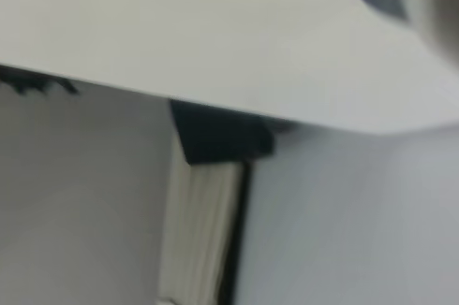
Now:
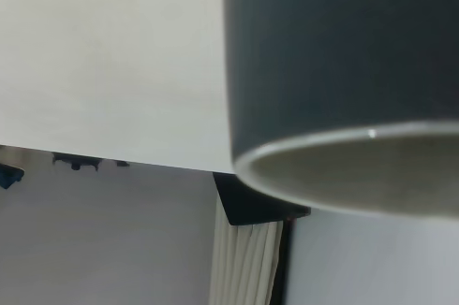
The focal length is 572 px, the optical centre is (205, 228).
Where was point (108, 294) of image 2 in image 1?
[55, 233]
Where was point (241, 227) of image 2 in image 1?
[198, 168]
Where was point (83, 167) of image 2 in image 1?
[29, 91]
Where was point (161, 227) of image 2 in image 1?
[114, 165]
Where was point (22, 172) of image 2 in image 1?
out of view
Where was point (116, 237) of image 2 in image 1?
[65, 173]
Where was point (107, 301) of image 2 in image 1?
[54, 240]
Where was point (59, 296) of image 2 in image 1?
[2, 233]
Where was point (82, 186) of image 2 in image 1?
[29, 116]
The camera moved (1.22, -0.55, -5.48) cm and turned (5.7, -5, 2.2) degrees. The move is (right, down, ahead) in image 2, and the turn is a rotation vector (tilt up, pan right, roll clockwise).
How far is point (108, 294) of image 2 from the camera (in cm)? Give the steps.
In image 1: (55, 233)
Lens distortion: small
With the camera's turn undone = (55, 233) rotated by (-5.7, 5, -2.2) degrees = (108, 294)
Parallax in x = 108 − 108 = 0 px, too small to triangulate
Estimated depth ≈ 140.1 cm
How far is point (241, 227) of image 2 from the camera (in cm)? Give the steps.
In image 1: (198, 168)
Lens distortion: small
With the camera's turn undone = (198, 168) rotated by (-5.7, 5, -2.2) degrees = (247, 224)
Parallax in x = 247 − 241 = 6 px, too small to triangulate
Estimated depth ≈ 126.9 cm
